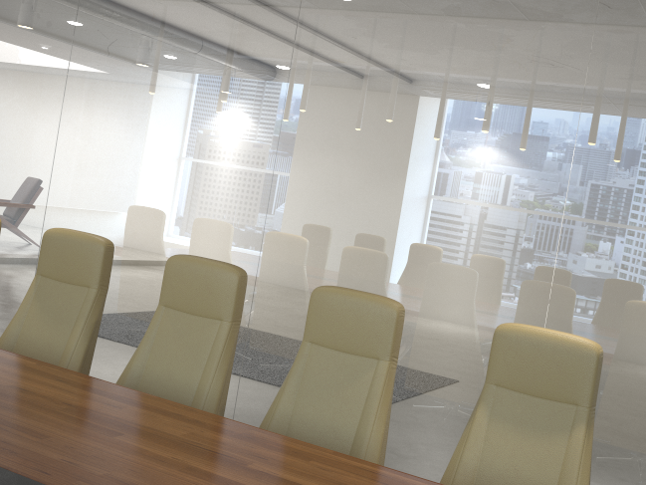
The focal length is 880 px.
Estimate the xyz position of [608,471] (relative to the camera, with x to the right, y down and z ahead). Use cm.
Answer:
(160, 128, 493)

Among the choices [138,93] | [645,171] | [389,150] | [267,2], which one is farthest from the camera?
[138,93]

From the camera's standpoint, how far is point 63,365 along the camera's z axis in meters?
4.30

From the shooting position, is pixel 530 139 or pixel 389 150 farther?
pixel 389 150

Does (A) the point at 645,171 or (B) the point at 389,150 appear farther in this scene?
(B) the point at 389,150

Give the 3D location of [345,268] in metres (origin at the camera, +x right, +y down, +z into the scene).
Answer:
(0.15, 0.17, 5.74)

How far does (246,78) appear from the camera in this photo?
6.15 m

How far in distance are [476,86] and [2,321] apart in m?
4.23

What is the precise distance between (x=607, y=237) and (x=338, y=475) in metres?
2.72

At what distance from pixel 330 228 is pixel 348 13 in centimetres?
143

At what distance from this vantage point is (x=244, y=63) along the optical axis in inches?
243

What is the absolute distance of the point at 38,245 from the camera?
701 centimetres

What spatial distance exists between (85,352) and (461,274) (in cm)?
227

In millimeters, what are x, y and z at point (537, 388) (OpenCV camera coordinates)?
(833, 569, 3427)

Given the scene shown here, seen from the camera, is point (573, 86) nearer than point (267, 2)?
Yes

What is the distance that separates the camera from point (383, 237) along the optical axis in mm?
5620

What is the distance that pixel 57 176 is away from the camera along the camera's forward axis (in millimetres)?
6939

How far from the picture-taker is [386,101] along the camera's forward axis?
5.64 meters

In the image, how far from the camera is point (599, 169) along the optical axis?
16.4 feet

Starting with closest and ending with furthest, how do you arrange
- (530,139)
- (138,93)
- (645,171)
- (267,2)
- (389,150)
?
(645,171)
(530,139)
(389,150)
(267,2)
(138,93)

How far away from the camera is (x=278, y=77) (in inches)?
237

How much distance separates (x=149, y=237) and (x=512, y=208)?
2709mm

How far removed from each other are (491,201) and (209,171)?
6.82ft
